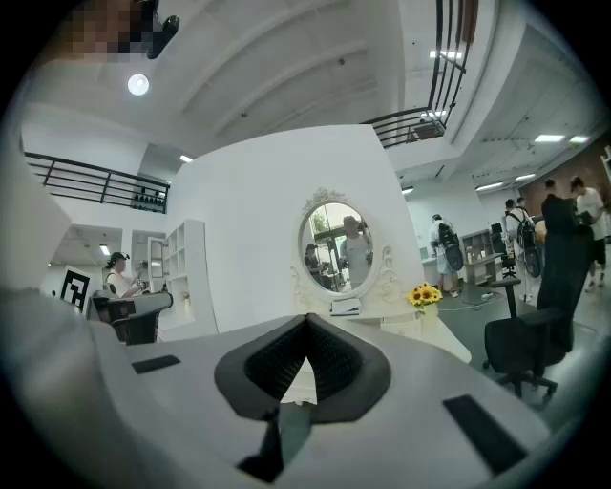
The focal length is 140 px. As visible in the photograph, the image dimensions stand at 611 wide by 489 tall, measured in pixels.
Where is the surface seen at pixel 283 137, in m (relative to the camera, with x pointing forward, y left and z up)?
(1.126, 0.212, 0.969)

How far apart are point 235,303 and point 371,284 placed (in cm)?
119.8

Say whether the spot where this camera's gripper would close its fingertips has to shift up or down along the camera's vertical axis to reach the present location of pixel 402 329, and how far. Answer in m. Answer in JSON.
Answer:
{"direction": "down", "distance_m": 0.302}

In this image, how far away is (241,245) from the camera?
122.2 cm

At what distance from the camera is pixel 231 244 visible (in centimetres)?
128.8

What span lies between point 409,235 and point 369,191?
341mm

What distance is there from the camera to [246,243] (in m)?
1.186

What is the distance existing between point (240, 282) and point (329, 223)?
93.4 cm

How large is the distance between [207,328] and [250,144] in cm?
205.8

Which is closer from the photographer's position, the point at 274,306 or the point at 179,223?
the point at 274,306

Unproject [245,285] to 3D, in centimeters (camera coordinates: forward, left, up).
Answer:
(117.3, 52.5, -35.6)

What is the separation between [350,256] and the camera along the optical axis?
2.724 ft

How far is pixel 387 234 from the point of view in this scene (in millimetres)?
749

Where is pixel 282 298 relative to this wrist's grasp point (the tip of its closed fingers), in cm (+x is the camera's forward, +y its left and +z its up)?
(88.7, 16.8, -33.8)

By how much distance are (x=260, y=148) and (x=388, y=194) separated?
1230mm

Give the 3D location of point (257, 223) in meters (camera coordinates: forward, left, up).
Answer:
(1.141, 0.403, 0.172)

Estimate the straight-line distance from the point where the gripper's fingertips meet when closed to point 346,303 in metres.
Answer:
0.712

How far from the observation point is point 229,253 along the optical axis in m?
1.296

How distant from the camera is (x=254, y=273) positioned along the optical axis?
3.698 ft

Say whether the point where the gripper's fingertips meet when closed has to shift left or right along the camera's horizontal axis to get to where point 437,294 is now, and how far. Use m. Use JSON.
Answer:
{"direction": "right", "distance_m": 0.629}

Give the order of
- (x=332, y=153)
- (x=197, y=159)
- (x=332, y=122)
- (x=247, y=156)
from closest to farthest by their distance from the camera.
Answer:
(x=332, y=153)
(x=247, y=156)
(x=197, y=159)
(x=332, y=122)

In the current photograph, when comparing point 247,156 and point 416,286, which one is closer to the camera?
point 416,286

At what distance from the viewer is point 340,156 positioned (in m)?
0.888

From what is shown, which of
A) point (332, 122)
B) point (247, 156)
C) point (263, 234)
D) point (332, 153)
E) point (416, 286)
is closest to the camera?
point (416, 286)

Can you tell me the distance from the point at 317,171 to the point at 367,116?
3.949m

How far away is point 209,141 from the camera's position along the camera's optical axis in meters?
3.616

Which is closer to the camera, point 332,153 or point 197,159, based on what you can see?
point 332,153
